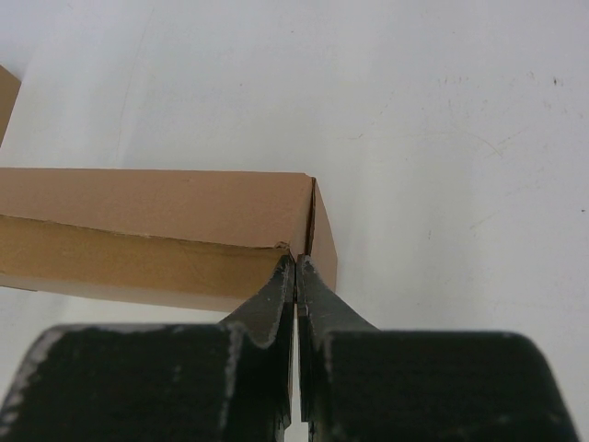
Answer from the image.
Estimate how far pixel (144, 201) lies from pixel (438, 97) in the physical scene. approximately 0.328 m
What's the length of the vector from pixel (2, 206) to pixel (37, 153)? approximately 0.331 m
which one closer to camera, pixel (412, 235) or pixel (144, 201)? pixel (144, 201)
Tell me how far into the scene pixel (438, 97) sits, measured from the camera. approximately 0.383 m
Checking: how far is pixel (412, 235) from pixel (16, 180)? approximately 0.308 m
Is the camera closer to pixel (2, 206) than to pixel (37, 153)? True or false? true
